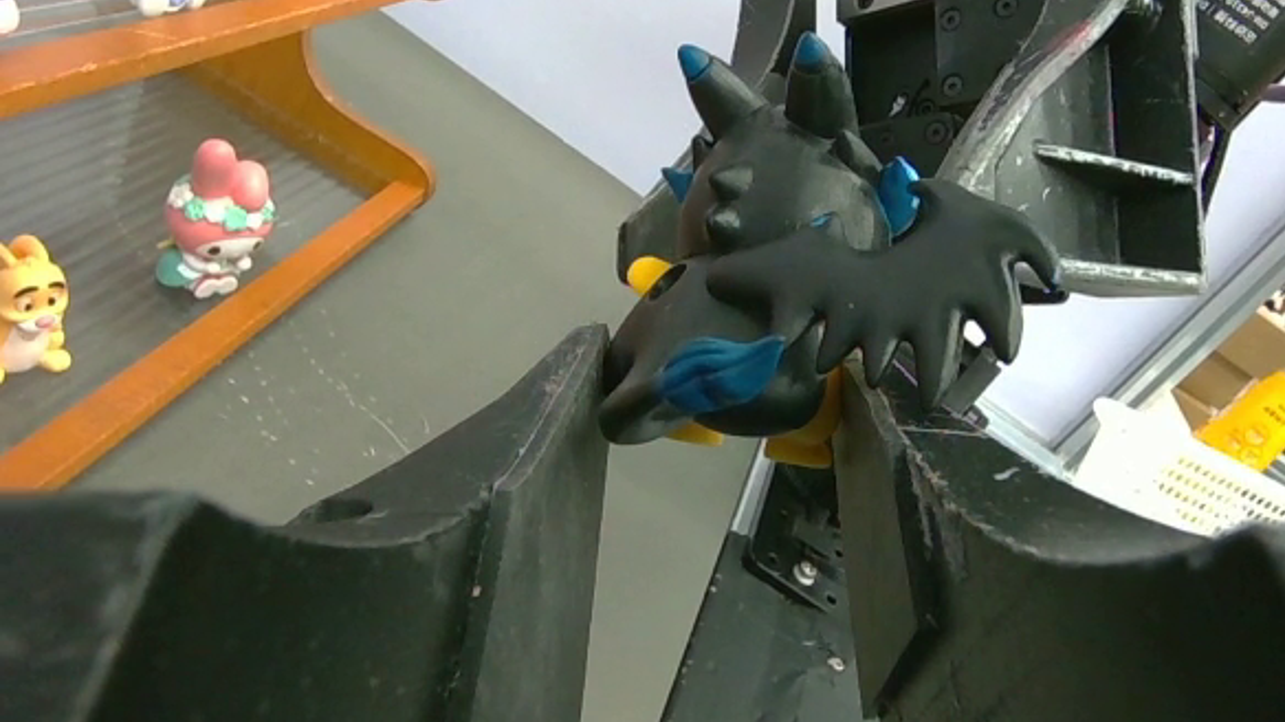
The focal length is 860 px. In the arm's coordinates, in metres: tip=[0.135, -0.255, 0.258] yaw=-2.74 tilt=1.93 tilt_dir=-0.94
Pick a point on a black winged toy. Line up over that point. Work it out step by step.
Black winged toy: pixel (815, 260)
Where the gripper would land: (720, 348)
Gap right in the picture: about -0.003 m
Gap up in the picture: about -0.024 m (measured parallel to the ground, though from here the point appears above the landing spot)
Picture right, in the arm's axes = (cos(yaw), sin(yaw)) = (cos(-2.74), sin(-2.74)) = (-0.920, -0.391)
Picture up, in the arm's axes = (-sin(yaw), cos(yaw)) = (0.391, -0.920)
Move = gap right * picture right + gap up * picture up = -0.003 * (-0.920, -0.391) + (-0.024) * (0.391, -0.920) = (-0.007, 0.023) m
Goal = tip + move = (0.135, -0.255) + (-0.007, 0.023) = (0.128, -0.232) m
Length of the move = sqrt((-0.007)^2 + 0.023^2) = 0.024 m
Lined up to begin with (within 0.02 m)? 0.024 >= 0.02, so no
